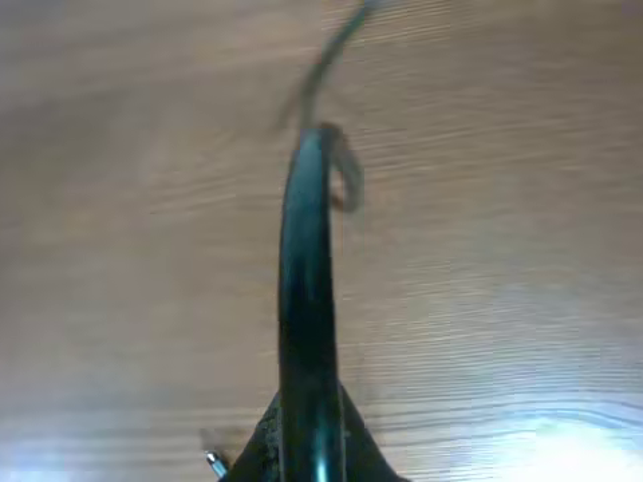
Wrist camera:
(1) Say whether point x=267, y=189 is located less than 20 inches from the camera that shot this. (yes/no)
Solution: yes
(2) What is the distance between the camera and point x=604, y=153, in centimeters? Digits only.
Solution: 29
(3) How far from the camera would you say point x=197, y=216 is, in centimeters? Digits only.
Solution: 31
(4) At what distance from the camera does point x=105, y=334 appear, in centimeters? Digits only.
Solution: 31
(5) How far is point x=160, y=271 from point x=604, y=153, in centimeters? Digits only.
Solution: 31
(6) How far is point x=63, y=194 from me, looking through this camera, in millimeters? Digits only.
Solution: 319
